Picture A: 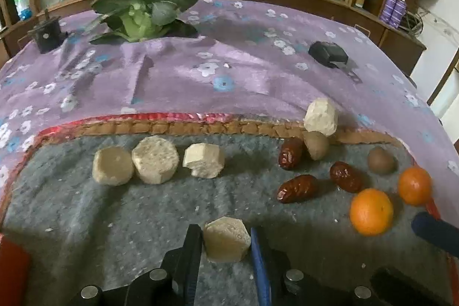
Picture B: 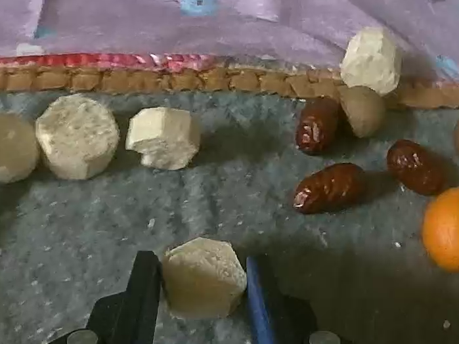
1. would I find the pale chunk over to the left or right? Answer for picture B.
left
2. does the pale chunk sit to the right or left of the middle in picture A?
left
